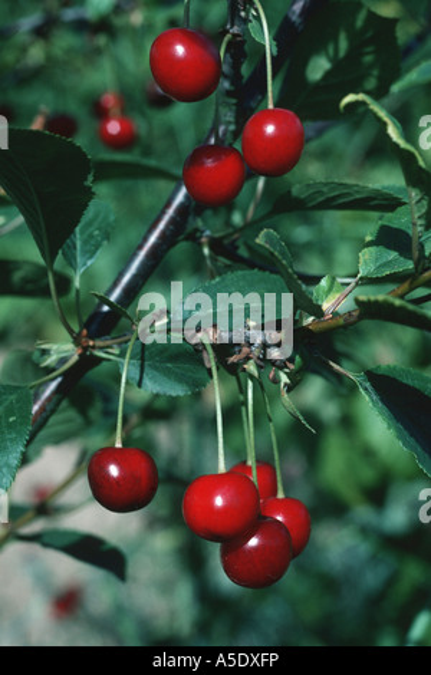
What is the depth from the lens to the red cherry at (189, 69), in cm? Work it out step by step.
Edge pixels: (184, 27), (184, 102)
True span parallel to the image plane ≈ 2.1 cm
Apparent span = 102 - 27 = 75 px
Focal length ≈ 1140 px
Distance from the camera = focal length × true span / apparent span = 1140 × 2.1 / 75 = 31.9 cm
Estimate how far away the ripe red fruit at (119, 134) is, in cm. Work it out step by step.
Edge pixels: (99, 132), (136, 132)
True span parallel to the image plane ≈ 2.4 cm
Apparent span = 136 - 99 = 37 px
Distance from the camera = focal length × true span / apparent span = 1140 × 2.4 / 37 = 73.9 cm
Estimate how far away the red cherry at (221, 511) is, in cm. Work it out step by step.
Edge pixels: (182, 505), (259, 505)
True span parallel to the image plane ≈ 2.2 cm
Apparent span = 259 - 182 = 77 px
Distance from the camera = focal length × true span / apparent span = 1140 × 2.2 / 77 = 32.6 cm
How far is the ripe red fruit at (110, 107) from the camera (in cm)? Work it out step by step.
Edge pixels: (94, 105), (123, 105)
True span parallel to the image plane ≈ 2.0 cm
Apparent span = 123 - 94 = 29 px
Distance from the camera = focal length × true span / apparent span = 1140 × 2.0 / 29 = 78.6 cm
